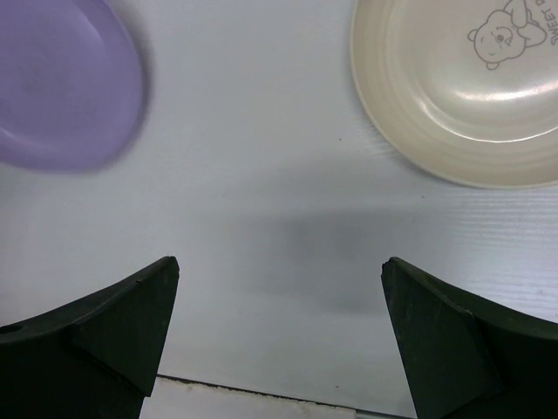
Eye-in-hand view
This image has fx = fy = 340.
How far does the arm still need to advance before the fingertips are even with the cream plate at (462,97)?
12.9 cm

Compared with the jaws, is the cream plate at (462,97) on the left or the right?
Right

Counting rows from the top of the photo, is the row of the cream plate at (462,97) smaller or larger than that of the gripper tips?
Smaller

